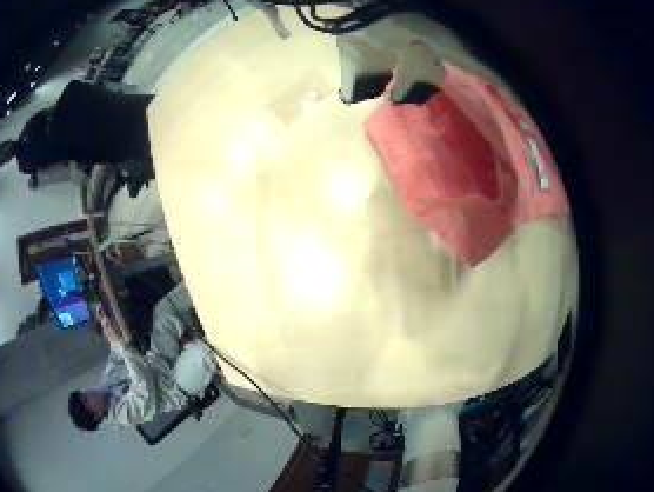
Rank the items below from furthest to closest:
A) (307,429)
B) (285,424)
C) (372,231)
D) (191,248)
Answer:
1. (285,424)
2. (307,429)
3. (191,248)
4. (372,231)

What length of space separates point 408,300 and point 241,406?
2072 millimetres

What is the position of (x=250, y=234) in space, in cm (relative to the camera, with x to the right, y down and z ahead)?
(-10.0, -1.9, 22.4)

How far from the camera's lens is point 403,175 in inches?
4.05

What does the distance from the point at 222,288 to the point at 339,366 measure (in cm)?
22.3

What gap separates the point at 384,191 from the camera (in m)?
0.18

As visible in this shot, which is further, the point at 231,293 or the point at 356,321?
the point at 231,293

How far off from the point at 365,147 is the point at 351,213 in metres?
0.07

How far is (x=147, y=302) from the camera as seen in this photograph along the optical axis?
1.07 m

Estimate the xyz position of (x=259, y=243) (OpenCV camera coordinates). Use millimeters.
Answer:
(-86, -5, 222)

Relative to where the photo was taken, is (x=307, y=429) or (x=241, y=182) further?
(x=307, y=429)

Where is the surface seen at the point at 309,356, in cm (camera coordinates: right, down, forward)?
(-1.7, 15.9, 22.5)

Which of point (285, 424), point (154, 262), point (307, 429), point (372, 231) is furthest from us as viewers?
point (285, 424)

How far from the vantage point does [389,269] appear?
0.631 ft

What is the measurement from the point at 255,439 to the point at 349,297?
1.79m

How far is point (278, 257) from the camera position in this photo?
0.717 feet

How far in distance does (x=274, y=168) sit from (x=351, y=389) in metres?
0.32

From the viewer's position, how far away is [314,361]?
0.22 m

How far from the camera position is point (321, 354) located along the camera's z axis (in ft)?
0.72

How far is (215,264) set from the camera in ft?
0.81

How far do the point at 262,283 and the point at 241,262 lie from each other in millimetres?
46

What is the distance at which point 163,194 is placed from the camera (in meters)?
0.26
